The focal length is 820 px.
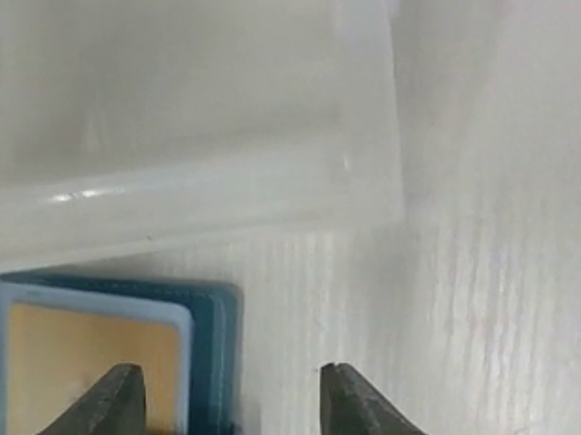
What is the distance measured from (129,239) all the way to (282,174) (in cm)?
4.4

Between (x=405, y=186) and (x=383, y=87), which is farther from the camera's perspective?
(x=405, y=186)

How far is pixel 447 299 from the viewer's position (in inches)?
9.11

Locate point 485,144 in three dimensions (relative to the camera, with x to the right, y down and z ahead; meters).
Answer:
(0.052, -0.019, 0.227)

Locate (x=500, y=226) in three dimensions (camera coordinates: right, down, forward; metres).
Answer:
(0.057, 0.003, 0.228)

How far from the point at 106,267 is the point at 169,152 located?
0.04 m

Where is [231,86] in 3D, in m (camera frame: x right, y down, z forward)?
(-0.017, -0.036, 0.232)

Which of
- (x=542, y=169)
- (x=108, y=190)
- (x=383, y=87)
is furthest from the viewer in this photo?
(x=542, y=169)

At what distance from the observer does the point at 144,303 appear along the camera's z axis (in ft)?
0.75

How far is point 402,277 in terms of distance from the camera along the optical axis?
0.23m

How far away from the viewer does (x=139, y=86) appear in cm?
23.4

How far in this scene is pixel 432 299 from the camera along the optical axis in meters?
0.23

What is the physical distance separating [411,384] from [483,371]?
0.02m

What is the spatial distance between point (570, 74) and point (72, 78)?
136 mm

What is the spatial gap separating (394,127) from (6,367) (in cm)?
13.7

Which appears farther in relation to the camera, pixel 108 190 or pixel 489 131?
pixel 489 131

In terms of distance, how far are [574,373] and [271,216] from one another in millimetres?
99

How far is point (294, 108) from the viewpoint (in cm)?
23.1

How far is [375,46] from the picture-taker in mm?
160

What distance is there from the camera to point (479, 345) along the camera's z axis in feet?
0.76

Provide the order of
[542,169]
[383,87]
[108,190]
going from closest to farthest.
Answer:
[383,87], [108,190], [542,169]

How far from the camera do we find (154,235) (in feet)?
0.67
